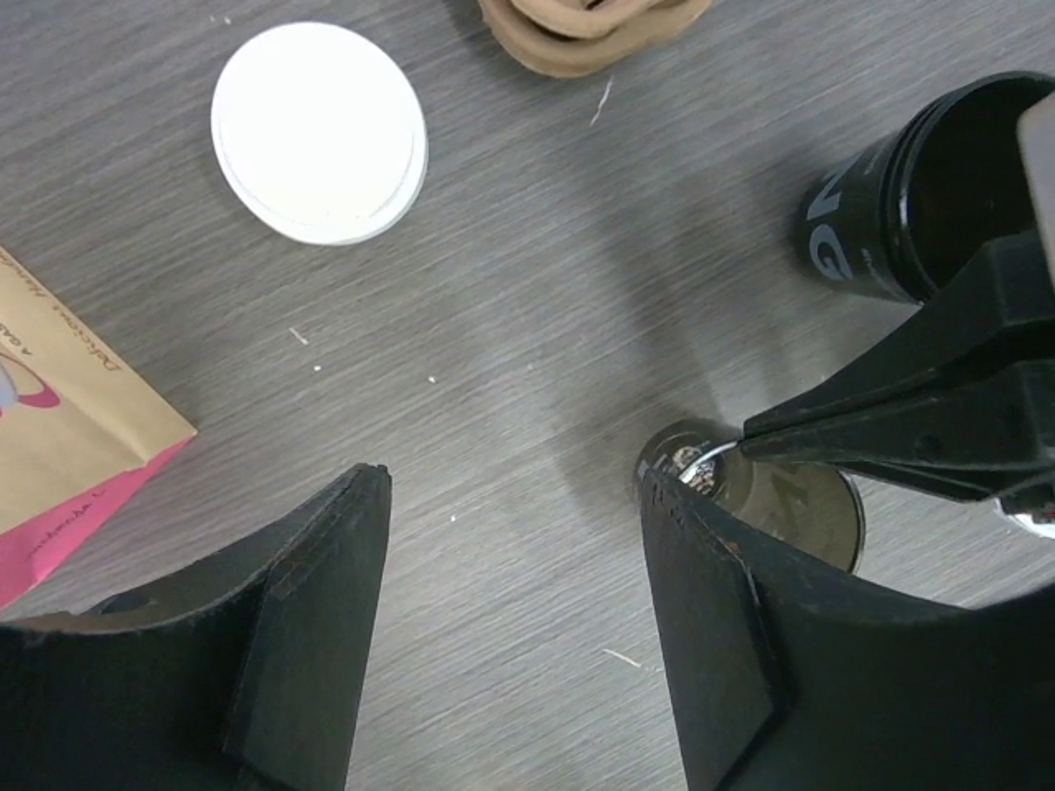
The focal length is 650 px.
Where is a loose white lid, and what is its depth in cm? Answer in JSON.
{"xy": [318, 132], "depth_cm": 27.4}
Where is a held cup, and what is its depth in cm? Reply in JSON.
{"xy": [792, 503], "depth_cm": 28.1}
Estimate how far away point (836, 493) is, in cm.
26.3
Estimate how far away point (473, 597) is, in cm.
34.4
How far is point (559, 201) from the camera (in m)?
0.319
